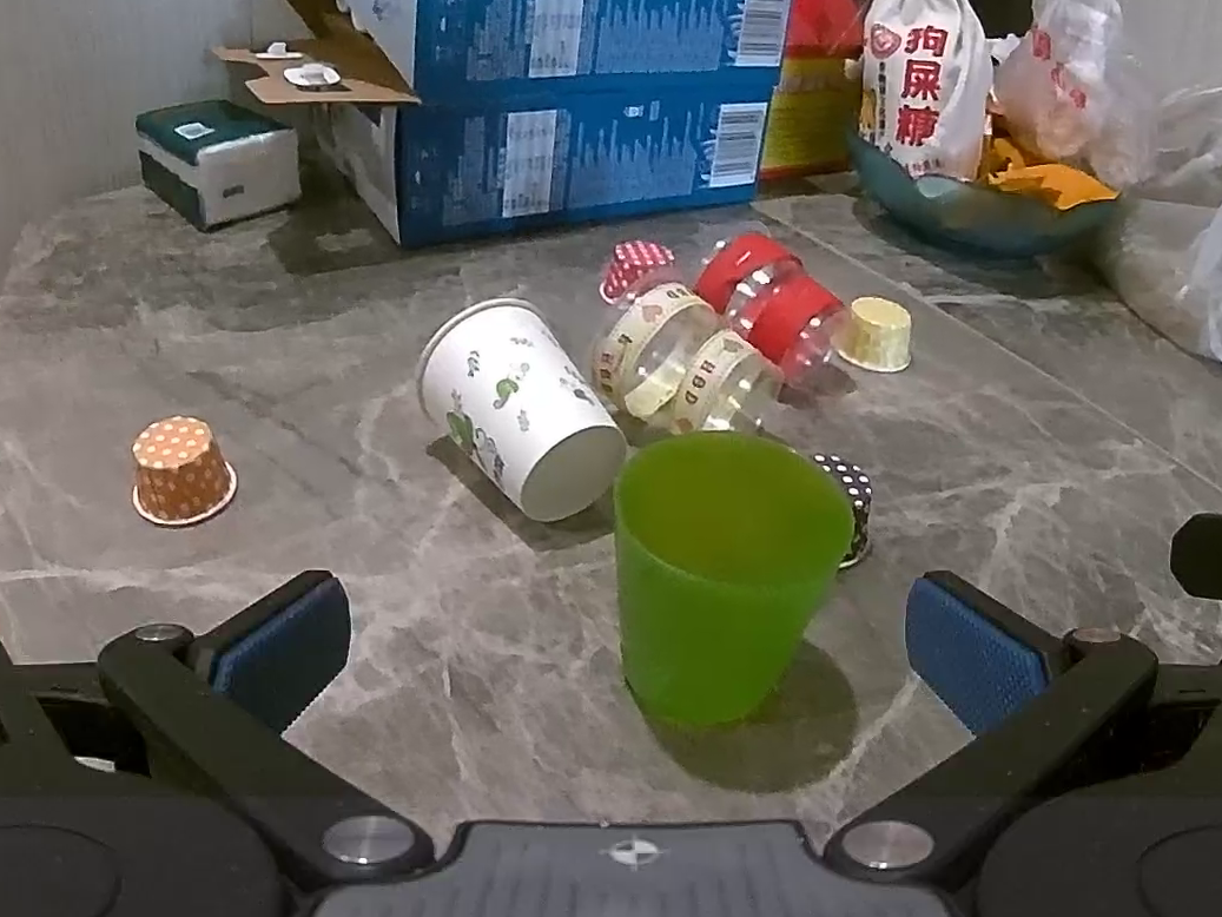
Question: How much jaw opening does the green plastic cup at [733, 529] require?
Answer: 0.062m.

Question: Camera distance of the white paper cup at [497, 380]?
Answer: 0.351m.

